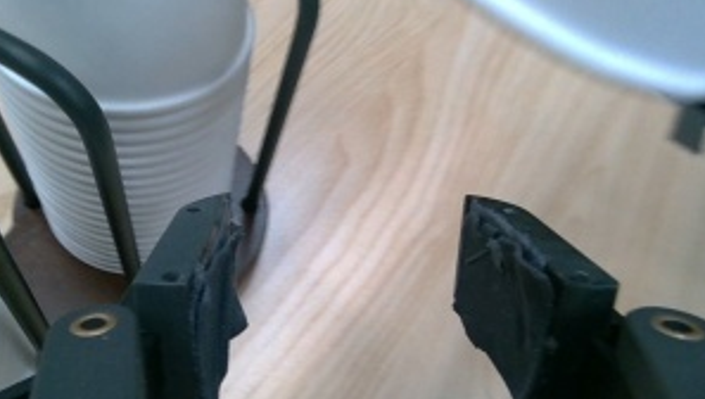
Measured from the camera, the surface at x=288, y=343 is 21 centimetres away.
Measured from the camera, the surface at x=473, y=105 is 34 centimetres away.
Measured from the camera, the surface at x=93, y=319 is 7 centimetres away.
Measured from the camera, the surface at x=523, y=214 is 10 centimetres away.
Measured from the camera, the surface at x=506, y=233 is 10 centimetres away.
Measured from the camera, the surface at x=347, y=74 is 32 centimetres away.
